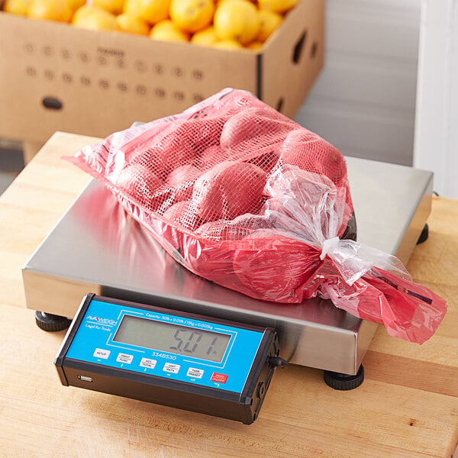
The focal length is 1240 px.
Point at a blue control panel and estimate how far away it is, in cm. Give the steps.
Position in the image: (165, 346)
Edges: (76, 330), (252, 359)
Size in the image = sqrt((252 - 76)^2 + (359 - 330)^2) = 178 px
True size: about 17.4 cm
Depth = focal length * true size / size in the image = 1240 * 17.4 / 178 = 121.2 cm
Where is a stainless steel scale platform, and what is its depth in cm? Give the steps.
Position in the image: (163, 282)
Edges: (23, 273), (408, 258)
Size in the image = sqrt((408 - 23)^2 + (273 - 258)^2) = 385 px
True size: about 40.3 cm
Depth = focal length * true size / size in the image = 1240 * 40.3 / 385 = 129.8 cm
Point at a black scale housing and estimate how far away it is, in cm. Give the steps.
Position in the image: (169, 387)
Edges: (54, 361), (268, 387)
Size in the image = sqrt((268 - 54)^2 + (387 - 361)^2) = 216 px
True size: about 20.6 cm
Depth = focal length * true size / size in the image = 1240 * 20.6 / 216 = 118.3 cm
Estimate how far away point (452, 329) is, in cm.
133.2
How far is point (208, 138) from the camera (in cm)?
135.2
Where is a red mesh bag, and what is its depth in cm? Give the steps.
Position in the image: (258, 208)
Edges: (117, 132), (441, 318)
Size in the image = sqrt((441 - 117)^2 + (318 - 132)^2) = 374 px
True size: about 37.6 cm
Depth = focal length * true size / size in the image = 1240 * 37.6 / 374 = 124.7 cm
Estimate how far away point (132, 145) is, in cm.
136.4
